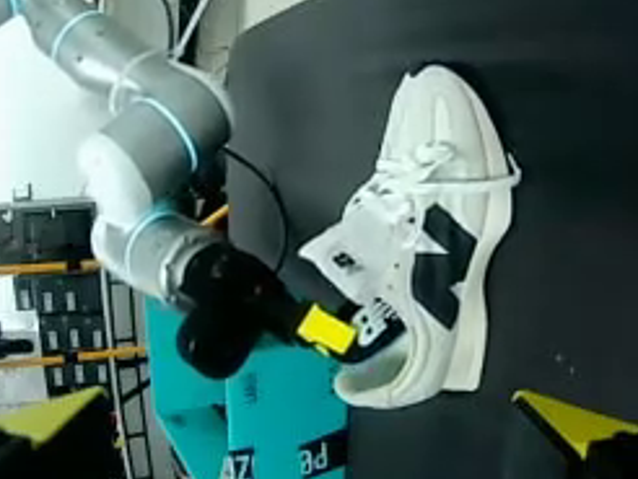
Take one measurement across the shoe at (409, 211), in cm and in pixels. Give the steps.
Physical span: about 28.3 cm
Opposite edges: (373, 405), (437, 67)
Apparent span = sqrt((437 - 373)^2 + (405 - 67)^2) = 344 px
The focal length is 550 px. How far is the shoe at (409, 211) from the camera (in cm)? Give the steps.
Depth = focal length * physical span / apparent span = 550 * 28.3 / 344 = 45.2 cm
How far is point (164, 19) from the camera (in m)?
3.271
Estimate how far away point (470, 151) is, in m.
0.412
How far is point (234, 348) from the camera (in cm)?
47.3
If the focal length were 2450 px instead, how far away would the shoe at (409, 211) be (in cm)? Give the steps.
Depth = focal length * physical span / apparent span = 2450 * 28.3 / 344 = 201.6 cm
